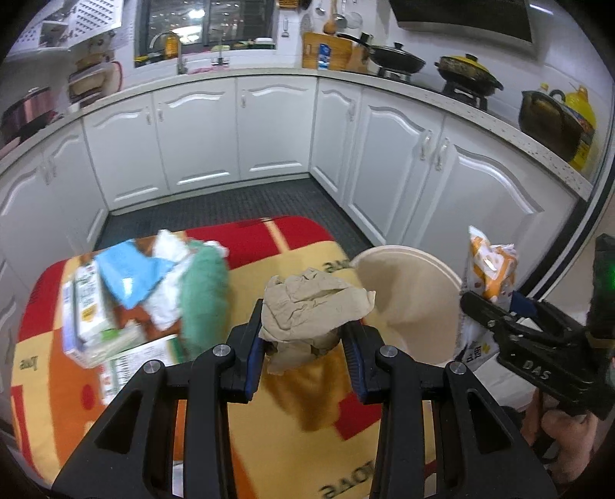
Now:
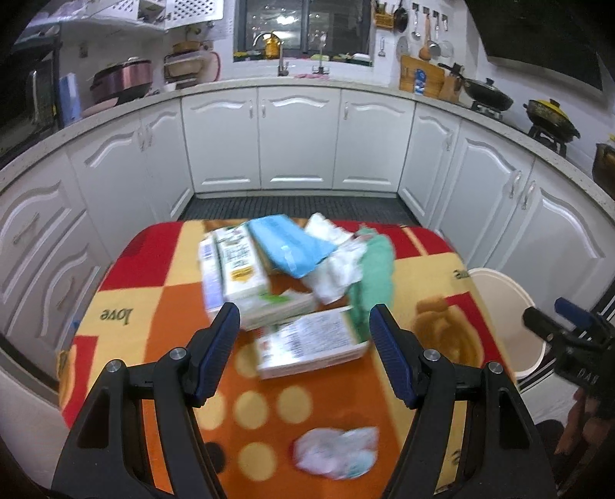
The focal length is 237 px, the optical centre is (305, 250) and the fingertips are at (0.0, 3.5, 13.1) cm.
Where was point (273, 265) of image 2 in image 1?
[114, 298]
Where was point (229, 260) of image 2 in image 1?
[81, 299]
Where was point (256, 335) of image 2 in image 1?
[99, 371]
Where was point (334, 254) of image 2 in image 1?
[166, 276]
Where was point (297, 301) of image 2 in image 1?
[126, 336]
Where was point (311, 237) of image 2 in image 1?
[152, 260]
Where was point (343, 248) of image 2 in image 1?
[177, 267]
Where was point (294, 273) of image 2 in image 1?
[127, 305]
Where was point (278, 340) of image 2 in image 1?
[114, 375]
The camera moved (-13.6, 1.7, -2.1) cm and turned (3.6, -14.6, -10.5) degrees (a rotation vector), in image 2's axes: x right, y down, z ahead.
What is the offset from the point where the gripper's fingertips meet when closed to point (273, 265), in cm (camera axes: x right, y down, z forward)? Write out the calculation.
In image 1: (114, 298)
Lens distortion: too large to triangulate
Depth ≈ 27.8 cm
Right of the camera = (x − centre x) × depth / focal length = (273 − 305) × 27.8 / 237 = -3.8 cm
Down from the camera = (y − centre y) × depth / focal length = (265 − 250) × 27.8 / 237 = 1.8 cm
From the fingertips = (right, down, depth) − fingertips = (-3.8, 1.8, 27.8) − (0.0, 3.5, 13.1) = (-3.8, -1.7, 14.7) cm
Is that point where the fingertips would close? no
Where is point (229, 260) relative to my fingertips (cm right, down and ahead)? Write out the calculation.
In image 1: (81, 299)
Lens distortion: too large to triangulate
Depth ≈ 26.7 cm
Right of the camera ≈ -8.8 cm
Down from the camera ≈ 1.1 cm
From the fingertips = (right, down, depth) − fingertips = (-8.8, 1.1, 26.7) − (0.0, 3.5, 13.1) = (-8.8, -2.4, 13.6) cm
Is that point where the fingertips would close? no
